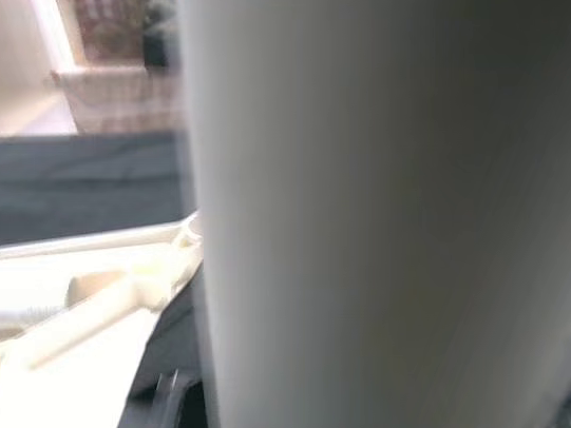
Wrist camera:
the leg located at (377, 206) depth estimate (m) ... 0.05
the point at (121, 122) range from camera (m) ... 1.05
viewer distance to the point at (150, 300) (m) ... 0.31
